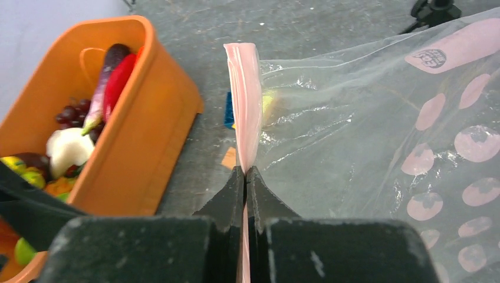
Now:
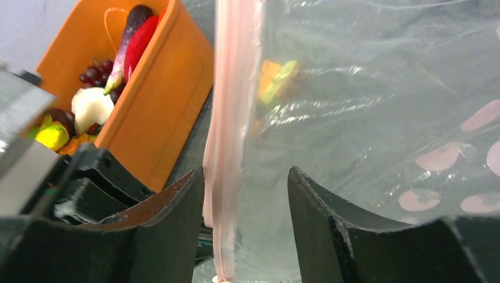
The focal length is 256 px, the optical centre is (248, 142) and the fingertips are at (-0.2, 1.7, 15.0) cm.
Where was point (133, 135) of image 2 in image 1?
[114, 177]
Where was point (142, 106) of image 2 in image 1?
[123, 146]
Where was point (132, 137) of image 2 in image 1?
[113, 179]
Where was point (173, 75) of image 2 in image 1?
[154, 112]
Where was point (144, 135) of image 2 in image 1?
[126, 176]
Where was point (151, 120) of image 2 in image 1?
[133, 159]
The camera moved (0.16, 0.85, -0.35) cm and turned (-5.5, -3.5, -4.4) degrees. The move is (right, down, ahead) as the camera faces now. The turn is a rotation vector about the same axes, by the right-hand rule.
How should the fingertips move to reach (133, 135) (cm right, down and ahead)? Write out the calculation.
Same point in image 1: (114, 177)
Lens distortion: small
With the camera's turn undone = (114, 177) rotated by (5.5, 3.5, 4.4) degrees = (133, 142)
Disparity in y = 142 - 135 = 7 px, too small to triangulate
Depth ≈ 33.5 cm
Right of the camera ≈ -15.2 cm
Down from the camera ≈ -0.9 cm
Offset = (right, down, depth) - fingertips = (-15.2, -0.9, 33.5) - (-0.2, 1.7, 15.0) = (-15.0, -2.6, 18.5) cm
Is that point where the fingertips would close? no
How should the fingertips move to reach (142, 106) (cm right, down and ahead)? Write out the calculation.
Same point in image 1: (123, 146)
Lens distortion: small
With the camera's turn undone = (123, 146) rotated by (5.5, 3.5, 4.4) degrees = (142, 113)
Disparity in y = 113 - 106 = 7 px, too small to triangulate
Depth ≈ 33.2 cm
Right of the camera = (x - centre x) · depth / focal length = (142 - 248) · 33.2 / 256 = -13.7 cm
Down from the camera = (y - centre y) · depth / focal length = (106 - 142) · 33.2 / 256 = -4.7 cm
Offset = (right, down, depth) - fingertips = (-13.7, -4.7, 33.2) - (-0.2, 1.7, 15.0) = (-13.5, -6.4, 18.2) cm
Is that point where the fingertips would close? no
